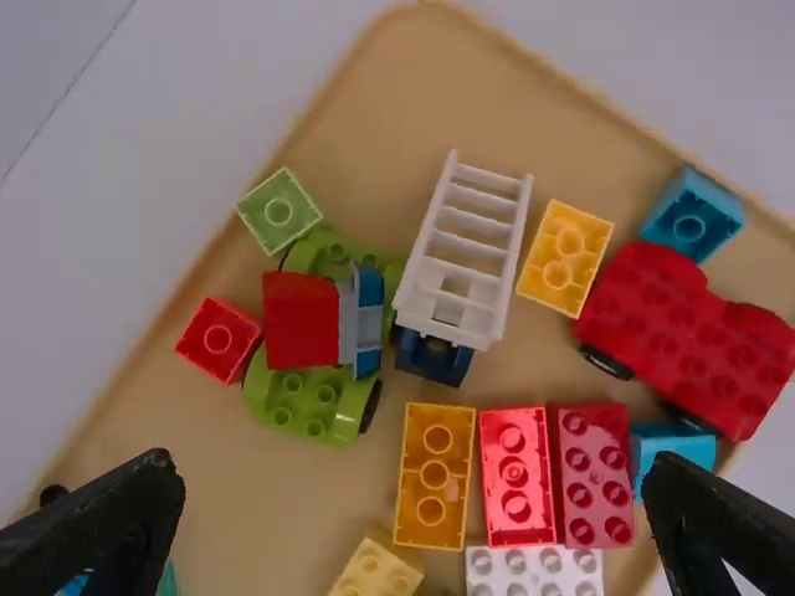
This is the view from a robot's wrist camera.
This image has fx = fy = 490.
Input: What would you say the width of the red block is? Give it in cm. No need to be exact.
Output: 3
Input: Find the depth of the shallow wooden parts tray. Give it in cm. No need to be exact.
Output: 26
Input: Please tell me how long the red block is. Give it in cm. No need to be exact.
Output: 6
